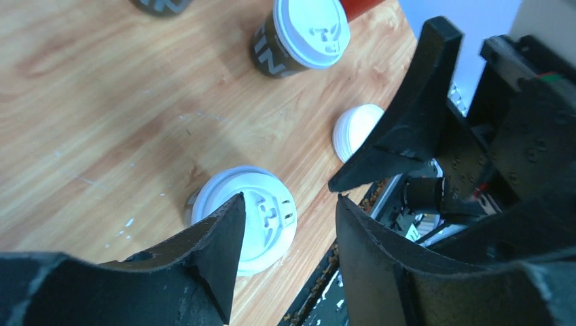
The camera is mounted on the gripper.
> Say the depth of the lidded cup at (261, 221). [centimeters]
24.0 centimeters
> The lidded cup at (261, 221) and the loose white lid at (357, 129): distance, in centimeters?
22.1 centimeters
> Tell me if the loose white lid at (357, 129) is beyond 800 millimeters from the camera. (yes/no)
no
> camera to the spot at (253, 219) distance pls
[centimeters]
23.6 centimeters
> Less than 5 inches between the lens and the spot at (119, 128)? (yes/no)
no
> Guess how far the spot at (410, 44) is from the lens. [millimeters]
569 millimeters
